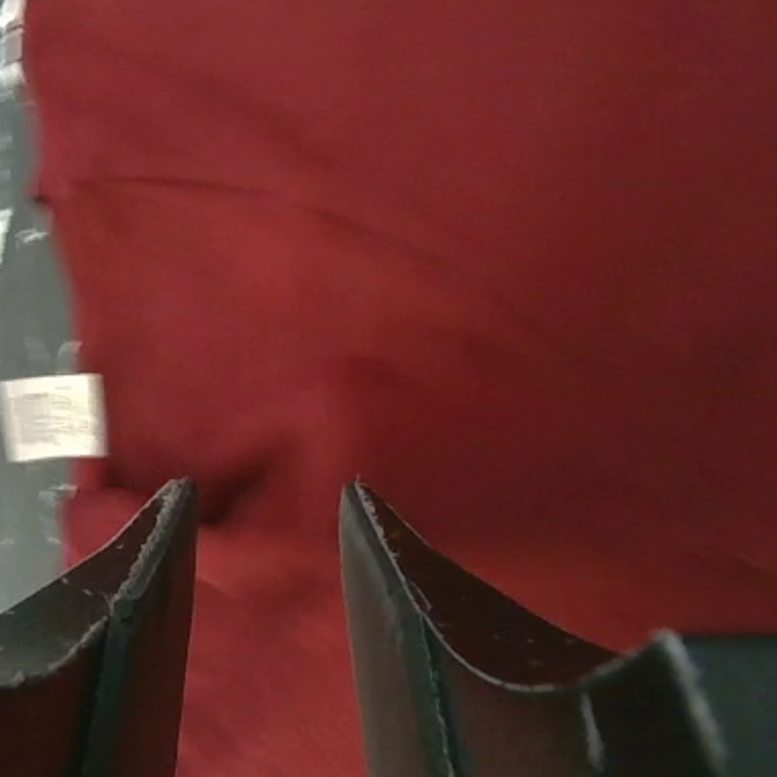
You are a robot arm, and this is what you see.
Query: The white label stays put; to reach it, must the maroon t-shirt near 500,211 move farther from the camera or closer to it?
Result: farther
Query: The gripper should line up with the maroon t-shirt near 500,211; which way should it move sideways?
Result: right
Query: Which horizontal direction in the frame leads the white label to the maroon t-shirt near 500,211?
Result: right
Query: in the photo, does the maroon t-shirt near 500,211 have to go down or up to get to the white label?
Result: down
